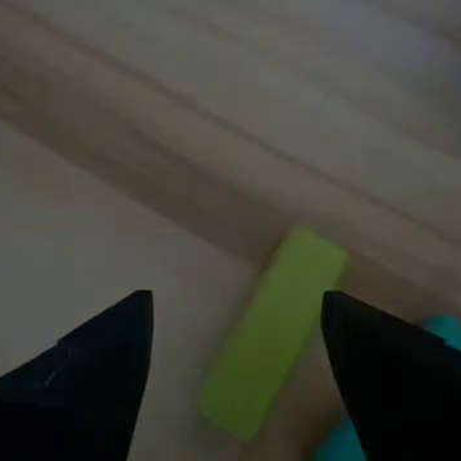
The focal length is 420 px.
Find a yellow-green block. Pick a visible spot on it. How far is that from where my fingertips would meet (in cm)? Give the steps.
Where the fingertips would meet: at (241, 302), depth ≈ 10.9 cm
Yellow-green block: at (266, 343), depth ≈ 14.5 cm
Forward = object depth − fingertip depth = 14.5 − 10.9 = 3.6 cm
Right of the fingertips ≈ 1.3 cm
Down from the fingertips ≈ 2.0 cm
Distance = √(forward² + right² + down²) = √(3.6² + 1.3² + 2.0²) = 4.3 cm
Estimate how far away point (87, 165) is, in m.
0.18
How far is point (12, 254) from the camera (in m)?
0.17
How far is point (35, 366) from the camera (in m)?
0.06
